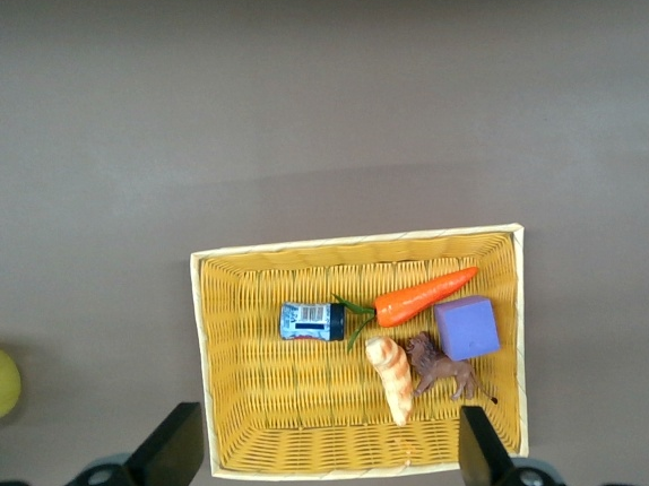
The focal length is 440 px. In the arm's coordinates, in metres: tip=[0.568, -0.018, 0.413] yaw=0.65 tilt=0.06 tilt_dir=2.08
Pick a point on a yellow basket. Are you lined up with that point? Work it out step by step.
Yellow basket: pixel (297, 411)
Where the gripper would land: (350, 286)
Error right in the image ≈ -0.070 m
Error up in the image ≈ -0.165 m
Image right, in the arm's axes = (cos(yaw), sin(yaw)) = (cos(0.65), sin(0.65)) = (0.796, 0.605)
Image up, in the arm's axes = (-sin(yaw), cos(yaw)) = (-0.605, 0.796)
Move = error right × image right + error up × image up = -0.070 × (0.796, 0.605) + (-0.165) × (-0.605, 0.796) = (0.044, -0.174) m
Target = tip + move = (0.568, -0.018) + (0.044, -0.174) = (0.612, -0.192) m
Length of the move = √(0.044² + (-0.174)²) = 0.179 m
Lined up (within 0.02 m)? 0.179 ≥ 0.02, so no
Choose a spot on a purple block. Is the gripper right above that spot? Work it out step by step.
Purple block: pixel (466, 321)
Where the gripper would land: (350, 286)
Error right in the image ≈ 0.135 m
Error up in the image ≈ -0.036 m
Image right, in the arm's axes = (cos(yaw), sin(yaw)) = (cos(0.65), sin(0.65)) = (0.796, 0.605)
Image up, in the arm's axes = (-sin(yaw), cos(yaw)) = (-0.605, 0.796)
Move = error right × image right + error up × image up = 0.135 × (0.796, 0.605) + (-0.036) × (-0.605, 0.796) = (0.129, 0.053) m
Target = tip + move = (0.568, -0.018) + (0.129, 0.053) = (0.697, 0.035) m
Length of the move = √(0.129² + 0.053²) = 0.139 m
Lined up (within 0.02 m)? 0.139 ≥ 0.02, so no
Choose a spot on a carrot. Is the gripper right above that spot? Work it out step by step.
Carrot: pixel (398, 305)
Where the gripper would land: (350, 286)
Error right in the image ≈ 0.059 m
Error up in the image ≈ -0.021 m
Image right, in the arm's axes = (cos(yaw), sin(yaw)) = (cos(0.65), sin(0.65)) = (0.796, 0.605)
Image up, in the arm's axes = (-sin(yaw), cos(yaw)) = (-0.605, 0.796)
Move = error right × image right + error up × image up = 0.059 × (0.796, 0.605) + (-0.021) × (-0.605, 0.796) = (0.060, 0.019) m
Target = tip + move = (0.568, -0.018) + (0.060, 0.019) = (0.628, 0.001) m
Length of the move = √(0.060² + 0.019²) = 0.063 m
Lined up (within 0.02 m)? 0.063 ≥ 0.02, so no
